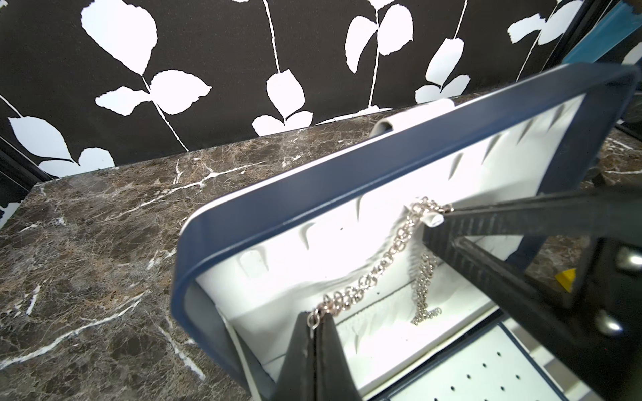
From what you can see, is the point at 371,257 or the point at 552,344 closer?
the point at 552,344

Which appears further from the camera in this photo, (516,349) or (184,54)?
(184,54)

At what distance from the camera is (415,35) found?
17.90 inches

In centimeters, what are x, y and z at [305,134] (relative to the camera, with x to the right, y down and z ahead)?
(-2.2, -12.0, 48.1)

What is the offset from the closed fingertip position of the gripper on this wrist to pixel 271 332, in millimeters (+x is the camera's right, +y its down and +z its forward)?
(-24, 20, 27)

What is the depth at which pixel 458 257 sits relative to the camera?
0.11 m

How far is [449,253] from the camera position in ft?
0.36

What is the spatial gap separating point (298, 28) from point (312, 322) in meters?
0.45

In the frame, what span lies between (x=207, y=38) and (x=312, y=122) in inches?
9.83

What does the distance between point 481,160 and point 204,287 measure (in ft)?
0.49

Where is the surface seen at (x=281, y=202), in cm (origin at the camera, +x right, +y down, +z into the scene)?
(-1.1, 0.2, 7.5)

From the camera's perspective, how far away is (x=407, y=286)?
0.517 feet

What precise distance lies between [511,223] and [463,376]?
0.445 feet

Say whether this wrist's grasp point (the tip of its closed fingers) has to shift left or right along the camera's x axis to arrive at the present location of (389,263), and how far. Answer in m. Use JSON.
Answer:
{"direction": "right", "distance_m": 0.044}

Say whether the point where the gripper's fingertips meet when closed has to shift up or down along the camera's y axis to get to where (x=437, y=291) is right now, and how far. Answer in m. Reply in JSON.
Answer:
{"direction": "down", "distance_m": 0.022}

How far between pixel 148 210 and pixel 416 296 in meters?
0.42

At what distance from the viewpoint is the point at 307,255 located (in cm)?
10.4

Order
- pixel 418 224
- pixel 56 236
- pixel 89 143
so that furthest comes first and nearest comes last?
pixel 89 143, pixel 56 236, pixel 418 224

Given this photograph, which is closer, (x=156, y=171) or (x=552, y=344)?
(x=552, y=344)

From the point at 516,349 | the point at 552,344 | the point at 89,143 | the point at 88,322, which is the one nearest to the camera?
the point at 552,344

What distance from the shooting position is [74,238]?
1.166 feet

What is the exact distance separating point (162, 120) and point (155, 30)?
150 millimetres

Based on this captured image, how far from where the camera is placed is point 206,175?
42.2 centimetres

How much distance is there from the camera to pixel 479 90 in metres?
0.57

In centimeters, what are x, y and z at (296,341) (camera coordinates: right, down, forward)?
(-0.6, 4.6, 7.5)

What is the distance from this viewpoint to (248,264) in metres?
0.09

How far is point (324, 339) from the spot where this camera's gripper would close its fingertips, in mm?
20
